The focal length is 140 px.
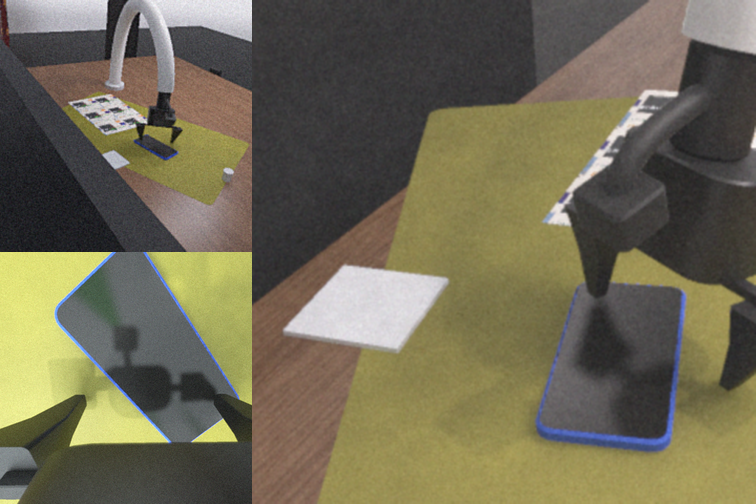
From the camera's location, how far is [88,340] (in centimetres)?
9.5

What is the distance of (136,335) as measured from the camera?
93 millimetres

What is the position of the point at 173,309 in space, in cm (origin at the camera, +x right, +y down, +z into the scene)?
(3.2, -4.5, 8.9)

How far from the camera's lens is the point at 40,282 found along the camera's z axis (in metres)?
0.09

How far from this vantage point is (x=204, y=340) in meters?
0.10

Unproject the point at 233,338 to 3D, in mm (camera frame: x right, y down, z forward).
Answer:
(85, -31, 100)

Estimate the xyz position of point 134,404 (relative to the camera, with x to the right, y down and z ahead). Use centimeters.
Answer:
(0.8, 2.1, 10.7)

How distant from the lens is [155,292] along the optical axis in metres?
0.09

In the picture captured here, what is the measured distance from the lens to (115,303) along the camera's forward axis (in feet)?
0.29

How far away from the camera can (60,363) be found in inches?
4.23

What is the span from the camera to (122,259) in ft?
0.27

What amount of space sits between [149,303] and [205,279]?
0.04 metres

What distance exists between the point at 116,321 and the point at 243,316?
9.6 cm

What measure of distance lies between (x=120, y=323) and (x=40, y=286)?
0.183ft

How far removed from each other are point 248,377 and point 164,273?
0.352 feet

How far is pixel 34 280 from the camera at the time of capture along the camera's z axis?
94 mm

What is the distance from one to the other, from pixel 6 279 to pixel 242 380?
186mm
